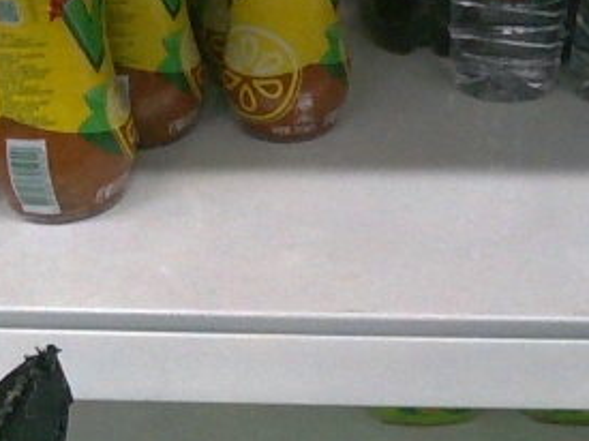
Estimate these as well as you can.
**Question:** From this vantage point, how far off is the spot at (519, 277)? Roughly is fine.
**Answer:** 35 cm

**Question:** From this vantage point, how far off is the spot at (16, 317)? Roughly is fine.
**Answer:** 34 cm

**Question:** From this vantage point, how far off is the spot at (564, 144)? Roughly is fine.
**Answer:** 45 cm

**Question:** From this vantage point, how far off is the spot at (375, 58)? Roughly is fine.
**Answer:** 55 cm

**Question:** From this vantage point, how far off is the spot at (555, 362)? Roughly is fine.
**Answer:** 33 cm

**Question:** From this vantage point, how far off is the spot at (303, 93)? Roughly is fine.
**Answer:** 44 cm

